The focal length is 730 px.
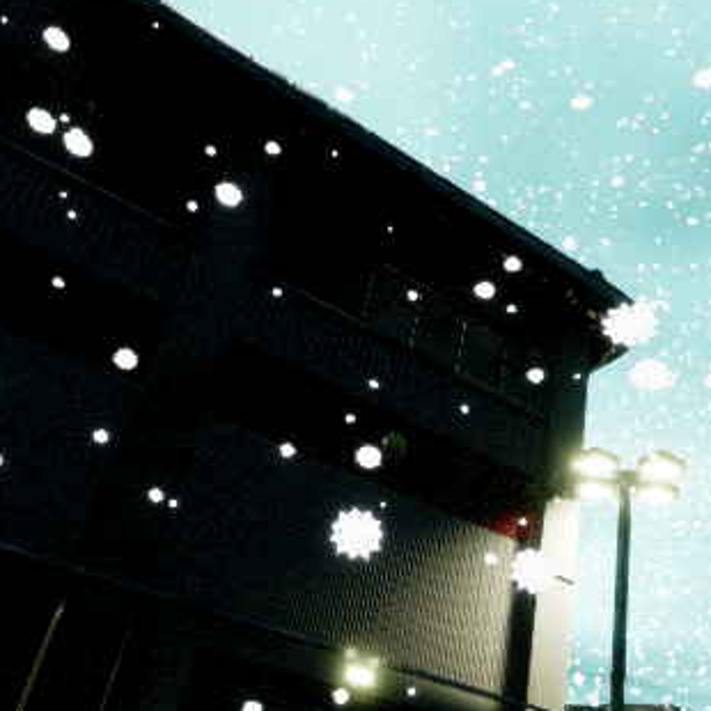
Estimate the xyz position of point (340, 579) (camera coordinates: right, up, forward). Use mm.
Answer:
(-233, -3763, 11872)

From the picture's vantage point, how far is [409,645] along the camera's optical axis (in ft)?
39.3

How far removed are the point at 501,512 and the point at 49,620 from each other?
8284mm

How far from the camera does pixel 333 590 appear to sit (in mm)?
11734

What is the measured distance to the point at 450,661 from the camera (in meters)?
12.3

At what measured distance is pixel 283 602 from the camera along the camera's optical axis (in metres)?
11.2

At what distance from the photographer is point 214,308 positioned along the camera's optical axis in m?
12.5

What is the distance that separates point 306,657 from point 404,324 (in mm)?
6786

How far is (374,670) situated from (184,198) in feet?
28.9

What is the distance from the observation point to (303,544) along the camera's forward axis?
38.7 feet

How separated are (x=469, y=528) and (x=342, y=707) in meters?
4.02

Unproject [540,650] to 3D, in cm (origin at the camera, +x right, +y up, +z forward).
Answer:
(344, -551, 1300)

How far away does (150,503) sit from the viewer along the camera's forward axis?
10664 mm

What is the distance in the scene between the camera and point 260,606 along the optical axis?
11038 millimetres

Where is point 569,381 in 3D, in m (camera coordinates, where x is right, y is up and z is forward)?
(4.80, -0.67, 16.21)

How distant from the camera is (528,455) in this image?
15036mm
